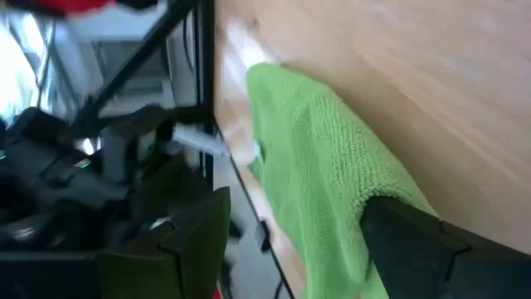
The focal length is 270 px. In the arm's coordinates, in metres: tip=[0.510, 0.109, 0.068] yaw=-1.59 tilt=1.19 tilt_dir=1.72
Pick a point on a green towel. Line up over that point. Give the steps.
Green towel: at (325, 165)
Going straight down, the gripper lands at: (333, 186)
Offset right in the image ≈ -0.010 m
Offset up in the image ≈ 0.005 m
Image right, in the arm's axes = (cos(yaw), sin(yaw)) = (cos(-1.59), sin(-1.59)) = (-0.019, -1.000)
Image up, in the arm's axes = (-sin(yaw), cos(yaw)) = (1.000, -0.019)
Move = offset right × image right + offset up × image up = -0.010 × (-0.019, -1.000) + 0.005 × (1.000, -0.019) = (0.005, 0.010) m
Goal = tip + move = (0.510, 0.109) + (0.005, 0.010) = (0.515, 0.119) m
Length of the move = √(0.005² + 0.010²) = 0.011 m
Lined up to begin with (within 0.02 m)? 0.011 < 0.02, so yes
